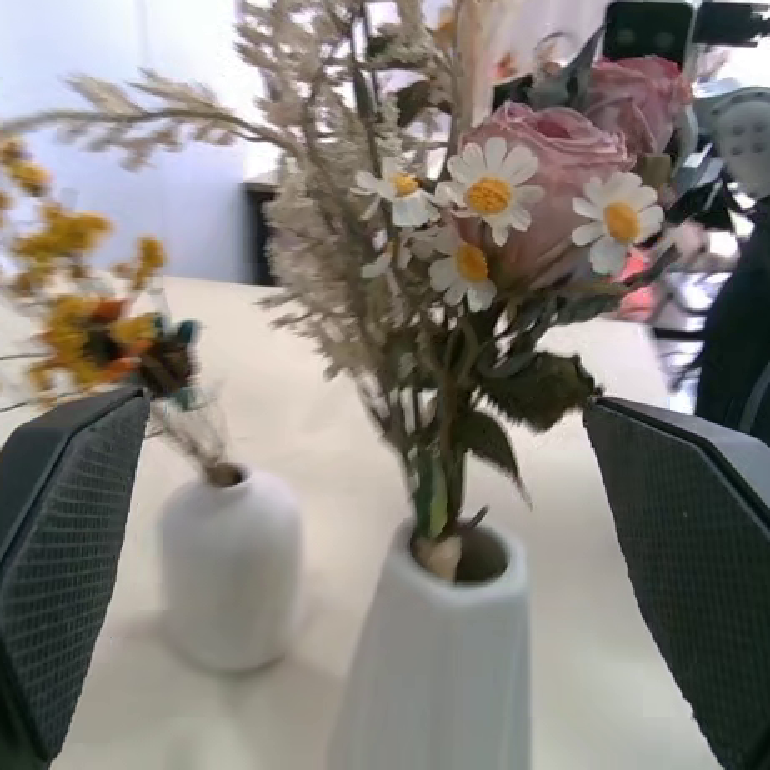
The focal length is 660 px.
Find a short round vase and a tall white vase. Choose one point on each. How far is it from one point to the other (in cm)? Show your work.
Short round vase: at (227, 567), depth ~ 29.7 cm
Tall white vase: at (440, 672), depth ~ 19.9 cm
Offset across the image ~ 7.8 cm
Depth offset = 29.7 - 19.9 = 9.8 cm
Distance = sqrt(offset across the image**2 + depth offset**2) = sqrt(7.8**2 + 9.8**2) = 12.5 cm
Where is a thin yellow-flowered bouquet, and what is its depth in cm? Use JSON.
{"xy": [75, 304], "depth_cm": 24.0}
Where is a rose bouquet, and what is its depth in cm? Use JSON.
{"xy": [524, 189], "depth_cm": 15.8}
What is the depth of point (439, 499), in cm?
20.4
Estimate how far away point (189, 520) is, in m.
0.303
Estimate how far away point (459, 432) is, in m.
0.196
